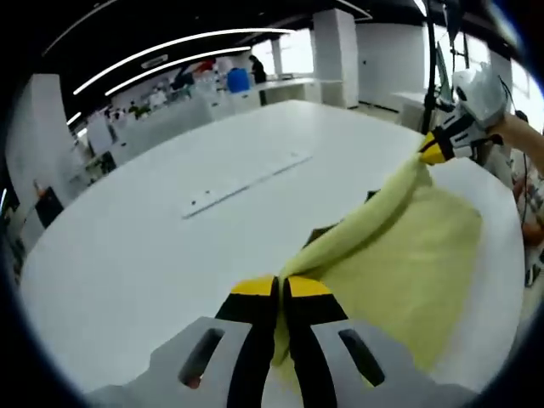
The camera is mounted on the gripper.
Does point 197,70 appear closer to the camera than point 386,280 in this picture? No.
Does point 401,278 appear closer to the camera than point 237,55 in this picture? Yes.
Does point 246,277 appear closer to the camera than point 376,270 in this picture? No.
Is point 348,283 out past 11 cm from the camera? Yes.
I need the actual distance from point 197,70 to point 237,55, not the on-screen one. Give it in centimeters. Best guess: 136 cm.
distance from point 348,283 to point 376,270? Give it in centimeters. Somewhere around 3 cm.
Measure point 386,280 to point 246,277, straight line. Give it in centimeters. It's about 15 cm.
